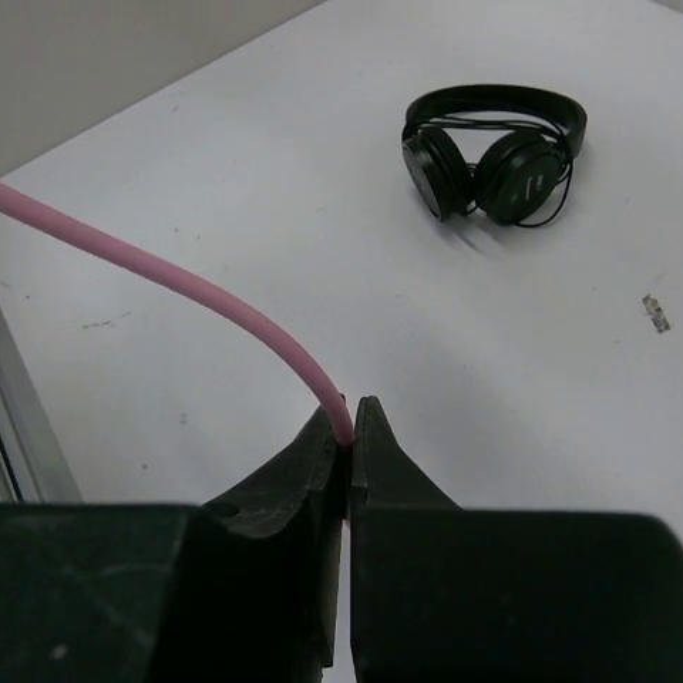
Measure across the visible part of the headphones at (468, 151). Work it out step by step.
Actual span ≈ 12.9 cm
Opposite edges: (403, 146), (572, 160)
Span in pixels = √((572 − 403)² + (160 − 146)²) = 170 px
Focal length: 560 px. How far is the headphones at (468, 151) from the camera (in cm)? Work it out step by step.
Depth = focal length × actual span ÷ span in pixels = 560 × 12.9 ÷ 170 = 42.5 cm
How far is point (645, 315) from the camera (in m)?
0.386
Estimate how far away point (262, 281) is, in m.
0.452
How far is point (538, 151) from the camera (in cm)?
39.5
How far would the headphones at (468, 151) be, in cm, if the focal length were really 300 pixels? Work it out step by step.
Depth = focal length × actual span ÷ span in pixels = 300 × 12.9 ÷ 170 = 22.8 cm
